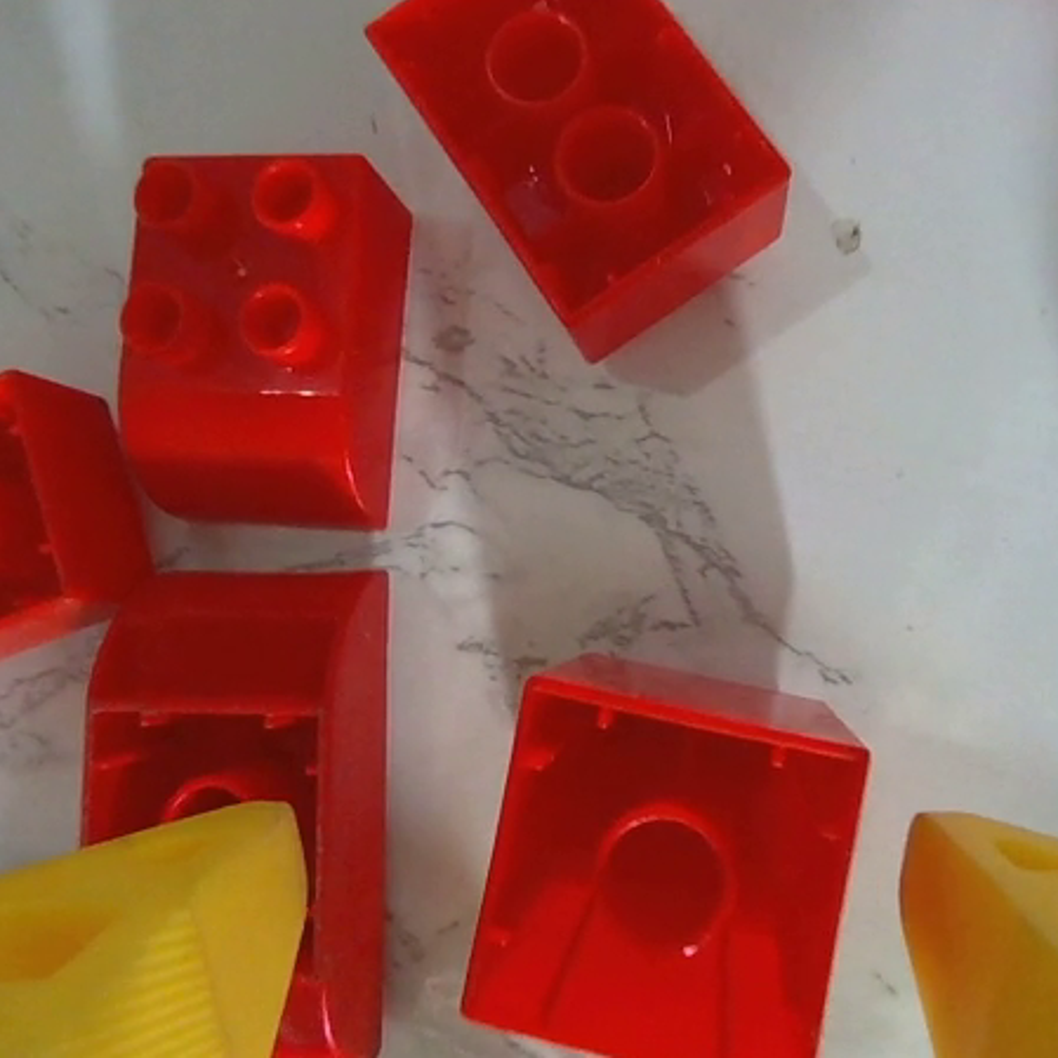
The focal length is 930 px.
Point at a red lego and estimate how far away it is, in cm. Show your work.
Position in the image: (594, 133)
Edge pixels: (479, 195), (694, 46)
Size in pixels = √((694 - 479)² + (195 - 46)²) = 262 px
True size ≈ 3.1 cm
Depth = focal length · true size / size in pixels = 930 · 3.1 / 262 = 11.0 cm
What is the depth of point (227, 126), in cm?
14.3
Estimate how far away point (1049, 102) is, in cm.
12.6
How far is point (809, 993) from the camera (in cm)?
8.2
